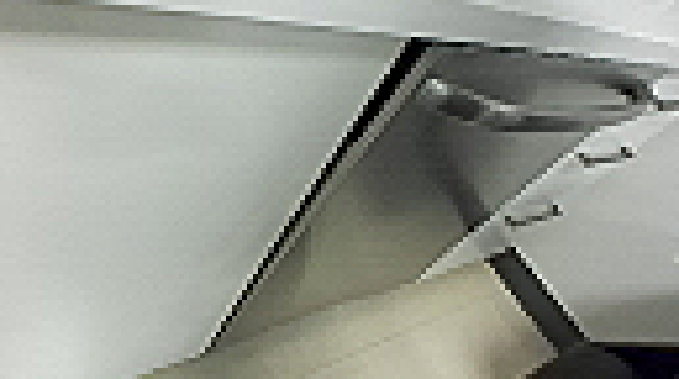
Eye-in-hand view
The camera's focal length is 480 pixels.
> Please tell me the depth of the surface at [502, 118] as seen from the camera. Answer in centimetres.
51.9 cm
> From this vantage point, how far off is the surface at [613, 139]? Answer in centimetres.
111.3 cm
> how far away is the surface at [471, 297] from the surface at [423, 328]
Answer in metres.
0.264 m
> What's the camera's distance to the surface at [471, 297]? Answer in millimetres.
1551 mm
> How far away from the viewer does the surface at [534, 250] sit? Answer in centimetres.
156.4 cm
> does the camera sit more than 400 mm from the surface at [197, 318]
Yes
